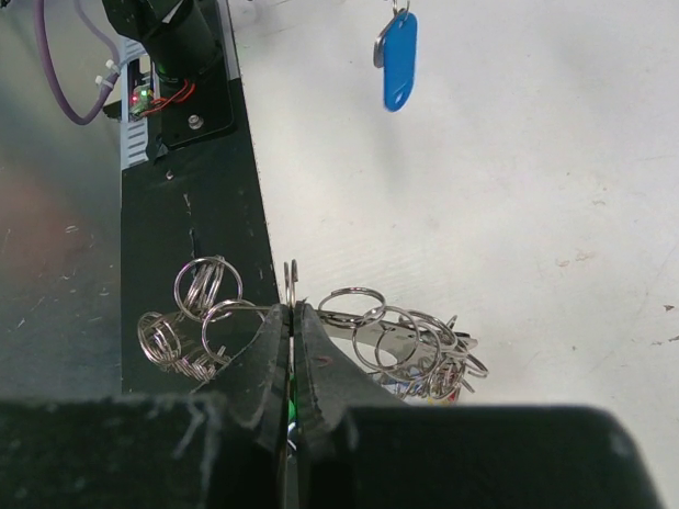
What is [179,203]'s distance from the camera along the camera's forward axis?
1.292ft

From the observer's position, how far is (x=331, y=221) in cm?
36.2

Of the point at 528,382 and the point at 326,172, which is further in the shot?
the point at 326,172

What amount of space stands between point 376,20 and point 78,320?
1.232ft

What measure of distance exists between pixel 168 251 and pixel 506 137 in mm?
277

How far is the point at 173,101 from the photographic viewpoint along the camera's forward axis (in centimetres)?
43.8

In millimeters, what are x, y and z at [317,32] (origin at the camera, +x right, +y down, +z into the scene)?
(-22, -213, 454)

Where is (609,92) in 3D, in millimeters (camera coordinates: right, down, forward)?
(199, -120, 368)

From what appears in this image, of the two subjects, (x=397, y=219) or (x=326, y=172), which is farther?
(x=326, y=172)

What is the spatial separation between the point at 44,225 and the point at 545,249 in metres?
0.417

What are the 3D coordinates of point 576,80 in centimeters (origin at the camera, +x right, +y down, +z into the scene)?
(18.0, -13.3, 37.7)

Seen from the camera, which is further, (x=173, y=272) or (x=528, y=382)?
(x=173, y=272)

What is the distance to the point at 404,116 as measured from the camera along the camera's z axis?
0.392 meters

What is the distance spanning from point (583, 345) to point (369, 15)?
13.41 inches

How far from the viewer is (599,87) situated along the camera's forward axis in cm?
37.2

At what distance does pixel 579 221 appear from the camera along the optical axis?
1.079ft

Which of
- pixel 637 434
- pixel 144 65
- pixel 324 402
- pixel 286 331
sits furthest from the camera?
pixel 144 65

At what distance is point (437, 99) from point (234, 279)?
0.718 feet

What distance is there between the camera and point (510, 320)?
1.011 ft

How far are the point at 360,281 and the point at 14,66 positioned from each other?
0.504 m

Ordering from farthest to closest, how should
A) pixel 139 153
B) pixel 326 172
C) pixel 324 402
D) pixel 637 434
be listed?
pixel 139 153
pixel 326 172
pixel 637 434
pixel 324 402

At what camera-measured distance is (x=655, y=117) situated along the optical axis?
1.154 ft

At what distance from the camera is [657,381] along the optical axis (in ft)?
0.920
